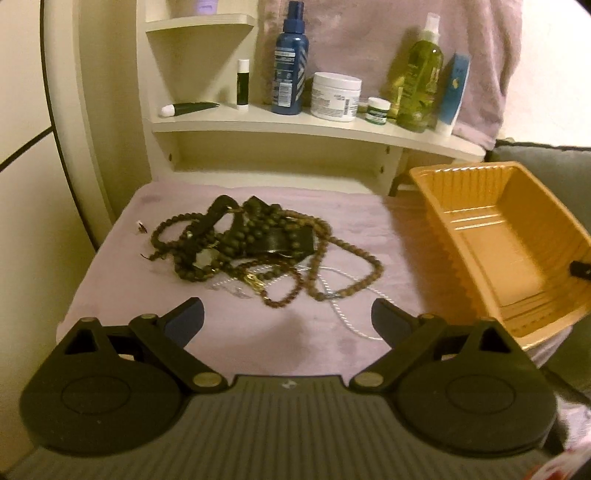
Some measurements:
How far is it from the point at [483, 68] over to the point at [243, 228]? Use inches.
17.2 inches

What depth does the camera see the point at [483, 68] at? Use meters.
0.293 meters

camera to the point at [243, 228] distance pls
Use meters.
0.239 meters

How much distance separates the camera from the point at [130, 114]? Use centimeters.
36.5 centimeters

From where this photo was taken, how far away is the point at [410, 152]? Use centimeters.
33.3 centimeters

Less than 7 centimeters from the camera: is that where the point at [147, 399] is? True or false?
True

